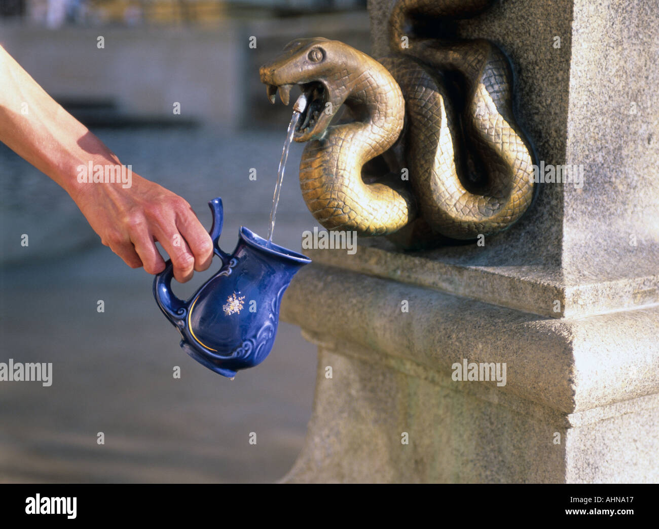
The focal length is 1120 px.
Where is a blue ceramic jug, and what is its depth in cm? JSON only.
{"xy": [231, 302], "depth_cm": 92.7}
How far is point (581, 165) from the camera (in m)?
1.002
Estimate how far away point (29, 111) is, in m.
0.928
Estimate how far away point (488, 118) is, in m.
0.998
